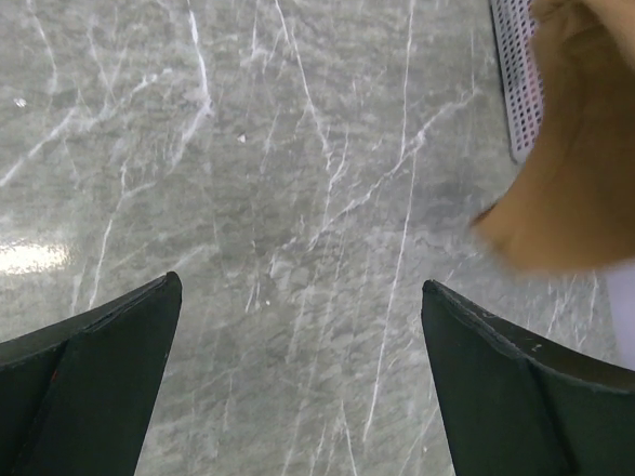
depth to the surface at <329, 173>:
17.7 in
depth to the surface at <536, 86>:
21.8 in
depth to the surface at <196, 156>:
15.0 in
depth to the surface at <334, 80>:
18.5 in
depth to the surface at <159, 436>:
13.3 in
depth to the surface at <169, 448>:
13.3 in
